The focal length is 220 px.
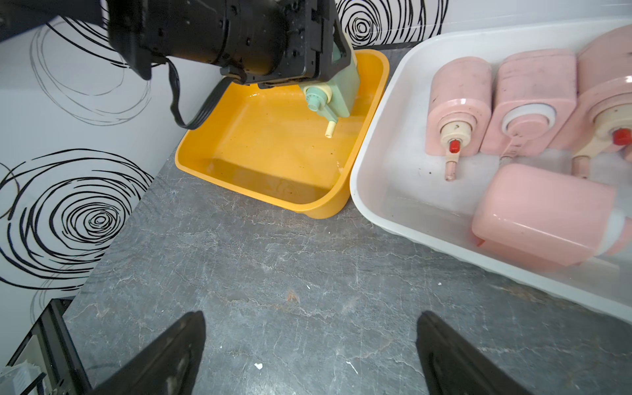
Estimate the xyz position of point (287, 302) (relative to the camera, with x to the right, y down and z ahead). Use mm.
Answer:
(-29, 129, 289)

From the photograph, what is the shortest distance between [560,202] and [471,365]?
0.164 m

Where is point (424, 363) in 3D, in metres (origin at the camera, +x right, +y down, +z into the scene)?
(0.047, 0.063, 0.090)

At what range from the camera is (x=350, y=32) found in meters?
0.463

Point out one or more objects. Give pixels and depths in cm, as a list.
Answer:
- yellow plastic storage box (374, 102): 27.2 cm

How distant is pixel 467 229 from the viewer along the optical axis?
0.238 m

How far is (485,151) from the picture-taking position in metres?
0.256

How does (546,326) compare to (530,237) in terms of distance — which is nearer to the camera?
(530,237)

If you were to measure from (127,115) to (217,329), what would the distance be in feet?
1.730

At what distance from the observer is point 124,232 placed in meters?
0.506

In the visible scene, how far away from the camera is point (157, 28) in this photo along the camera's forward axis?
13.2cm

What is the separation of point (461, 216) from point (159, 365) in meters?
0.281

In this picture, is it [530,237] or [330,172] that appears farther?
[330,172]

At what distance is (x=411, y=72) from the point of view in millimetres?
286

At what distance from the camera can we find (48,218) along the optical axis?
472mm

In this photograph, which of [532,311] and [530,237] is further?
[532,311]

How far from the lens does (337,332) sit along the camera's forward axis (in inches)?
9.89

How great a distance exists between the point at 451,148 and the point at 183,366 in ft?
0.832
